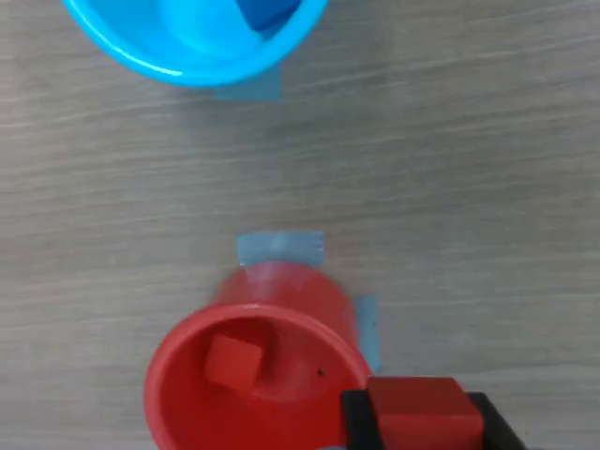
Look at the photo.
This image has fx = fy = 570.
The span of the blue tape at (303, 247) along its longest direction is 1.7 inches.
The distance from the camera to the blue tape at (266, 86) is 10.5 inches.
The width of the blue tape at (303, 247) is 0.6 inches.
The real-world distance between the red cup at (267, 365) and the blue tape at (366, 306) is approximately 2.4 inches.
